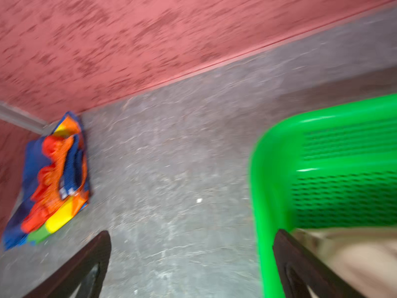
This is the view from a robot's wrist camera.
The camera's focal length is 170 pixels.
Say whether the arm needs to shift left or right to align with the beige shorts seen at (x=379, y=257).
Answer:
Right.
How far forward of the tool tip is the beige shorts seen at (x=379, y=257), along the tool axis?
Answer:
3.2 centimetres.
